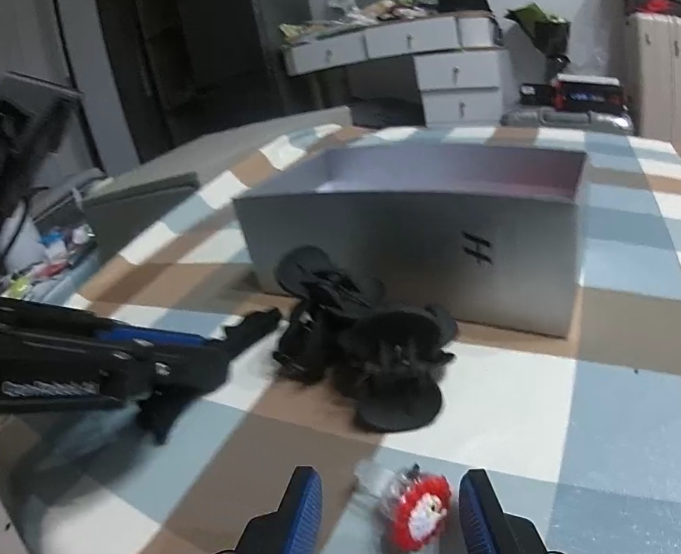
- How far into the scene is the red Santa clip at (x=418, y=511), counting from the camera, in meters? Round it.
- Depth: 0.11 meters.
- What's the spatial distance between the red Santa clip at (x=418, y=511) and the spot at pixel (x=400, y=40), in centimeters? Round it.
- It comes to 183 centimeters.
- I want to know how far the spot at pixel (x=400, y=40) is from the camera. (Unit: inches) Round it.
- 63 inches or so.
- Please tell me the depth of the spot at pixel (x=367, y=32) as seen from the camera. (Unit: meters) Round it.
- 1.63 meters or so.
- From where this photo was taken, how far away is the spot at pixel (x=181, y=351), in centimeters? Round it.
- Looks like 18 centimeters.
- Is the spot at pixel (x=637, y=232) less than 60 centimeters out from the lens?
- Yes
